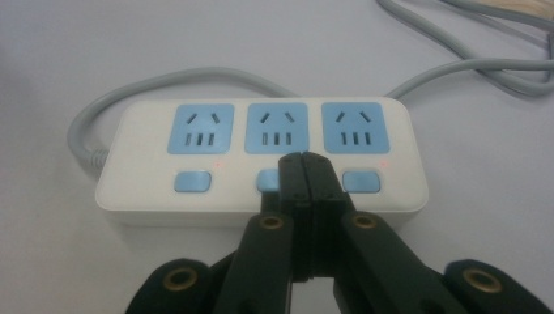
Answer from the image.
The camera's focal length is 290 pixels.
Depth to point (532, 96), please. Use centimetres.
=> From where the picture was taken, point (532, 96) is about 19.9 centimetres away.
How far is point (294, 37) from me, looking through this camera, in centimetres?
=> The distance from the camera to point (294, 37) is 23.9 centimetres.
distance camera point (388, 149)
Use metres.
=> Point (388, 149) has a depth from the camera of 0.148 metres.
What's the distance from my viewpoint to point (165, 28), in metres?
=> Along the camera's viewing axis, point (165, 28) is 0.252 metres out.
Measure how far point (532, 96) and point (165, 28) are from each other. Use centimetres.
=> Going straight from point (532, 96) to point (165, 28) covers 29.3 centimetres.
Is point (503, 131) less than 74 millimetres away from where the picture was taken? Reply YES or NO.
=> NO
